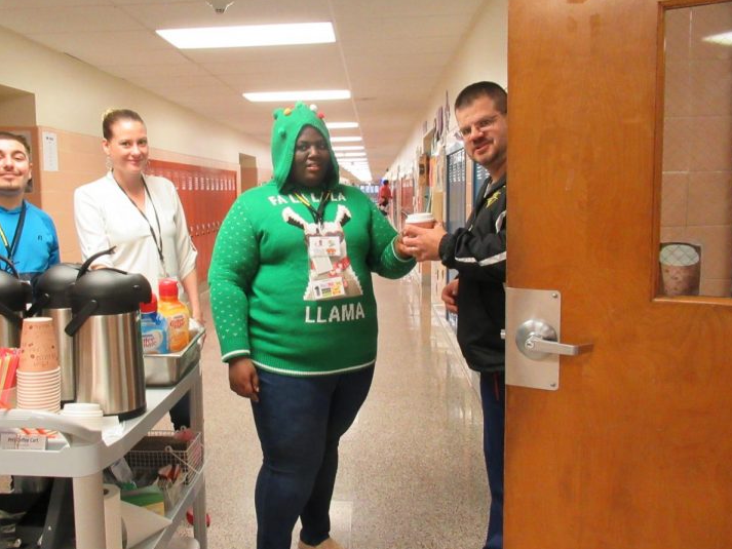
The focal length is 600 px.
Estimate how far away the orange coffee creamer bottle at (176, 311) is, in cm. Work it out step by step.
Edge pixels: (162, 278), (183, 350)
Actual size ~ 19.0 cm
Size in pixels = sqrt((183 - 162)**2 + (350 - 278)**2) = 75 px
Distance = focal length * actual size / size in pixels = 600 * 19.0 / 75 = 152.0 cm
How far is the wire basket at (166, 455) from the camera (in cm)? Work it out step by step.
Edge pixels: (123, 458), (203, 451)
Actual size ~ 22.6 cm
Size in pixels = sqrt((203 - 123)**2 + (458 - 451)**2) = 80 px
Distance = focal length * actual size / size in pixels = 600 * 22.6 / 80 = 169.5 cm
